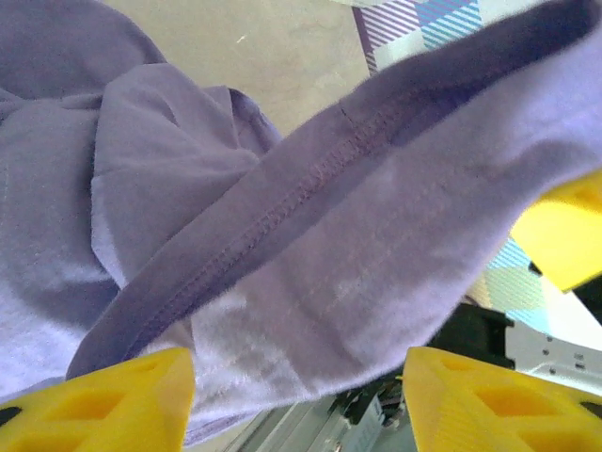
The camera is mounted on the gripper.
farther from camera: the surface at (32, 348) or the surface at (596, 159)? surface at (32, 348)
farther from camera: the surface at (49, 118) or the surface at (572, 79)? surface at (49, 118)
farther from camera: the surface at (305, 40) or the surface at (243, 67)? surface at (305, 40)
